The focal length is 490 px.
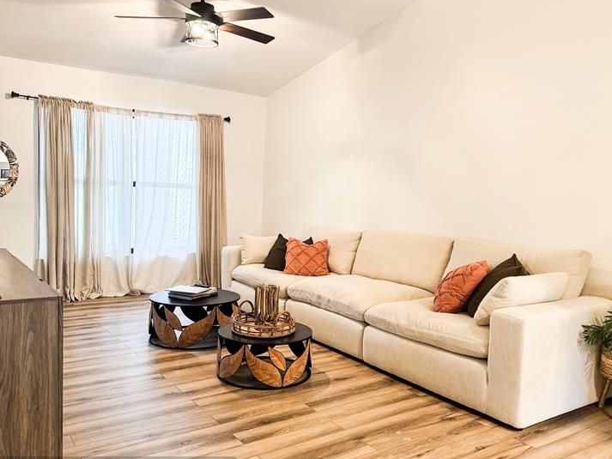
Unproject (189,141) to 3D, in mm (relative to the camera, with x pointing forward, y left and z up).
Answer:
(6189, 1463, 1097)

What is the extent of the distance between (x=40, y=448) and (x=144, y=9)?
361 cm

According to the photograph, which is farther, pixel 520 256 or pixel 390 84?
pixel 390 84

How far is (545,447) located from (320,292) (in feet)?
6.32

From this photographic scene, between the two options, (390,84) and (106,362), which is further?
(390,84)

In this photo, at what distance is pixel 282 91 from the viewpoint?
634 centimetres

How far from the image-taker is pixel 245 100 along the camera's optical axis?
6.60m

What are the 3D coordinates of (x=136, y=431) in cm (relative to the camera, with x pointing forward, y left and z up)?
(240, 83, -99)

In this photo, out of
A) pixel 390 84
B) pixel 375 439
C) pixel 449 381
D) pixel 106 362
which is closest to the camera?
pixel 375 439

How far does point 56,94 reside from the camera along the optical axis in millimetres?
5334

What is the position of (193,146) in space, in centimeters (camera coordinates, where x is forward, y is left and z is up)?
(621, 141, 105)

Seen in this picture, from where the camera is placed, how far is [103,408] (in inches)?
104

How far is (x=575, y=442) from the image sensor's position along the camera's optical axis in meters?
2.43

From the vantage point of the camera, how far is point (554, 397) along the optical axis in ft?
8.61

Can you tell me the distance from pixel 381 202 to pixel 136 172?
2966mm

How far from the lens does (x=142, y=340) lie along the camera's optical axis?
13.0 ft

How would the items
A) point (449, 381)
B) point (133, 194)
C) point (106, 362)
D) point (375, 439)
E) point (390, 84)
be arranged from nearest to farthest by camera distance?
point (375, 439) < point (449, 381) < point (106, 362) < point (390, 84) < point (133, 194)

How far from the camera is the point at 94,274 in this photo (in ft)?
18.3

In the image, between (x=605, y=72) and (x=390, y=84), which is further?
(x=390, y=84)

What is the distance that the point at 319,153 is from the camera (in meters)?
5.65

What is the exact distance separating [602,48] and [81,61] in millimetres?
4802

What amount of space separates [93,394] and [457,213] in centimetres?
295

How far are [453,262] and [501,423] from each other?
136 centimetres
